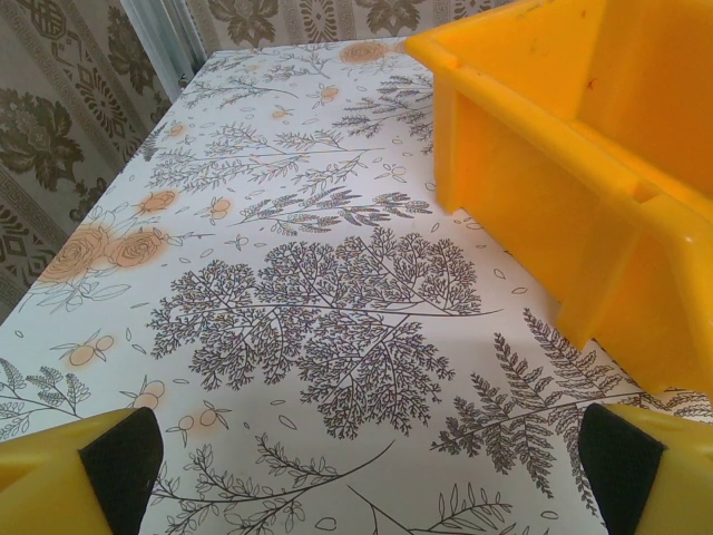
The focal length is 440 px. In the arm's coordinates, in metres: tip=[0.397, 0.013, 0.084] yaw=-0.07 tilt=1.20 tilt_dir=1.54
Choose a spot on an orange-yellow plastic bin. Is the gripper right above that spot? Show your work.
Orange-yellow plastic bin: at (575, 103)
Spot straight below the gripper: (393, 509)
Offset right in the picture ~ 0.120 m
Offset up in the picture ~ 0.201 m
Picture right, in the arm's axes = (cos(yaw), sin(yaw)) = (cos(-0.07), sin(-0.07)) = (0.998, -0.070)
Picture up, in the arm's axes = (-sin(yaw), cos(yaw)) = (0.070, 0.998)
Move = offset right * picture right + offset up * picture up = 0.120 * (0.998, -0.070) + 0.201 * (0.070, 0.998) = (0.134, 0.192) m
New position = tip + move = (0.397, 0.013) + (0.134, 0.192) = (0.531, 0.205) m
Distance to move = sqrt(0.134**2 + 0.192**2) = 0.234 m
Lined up (within 0.02 m)? 0.234 >= 0.02, so no
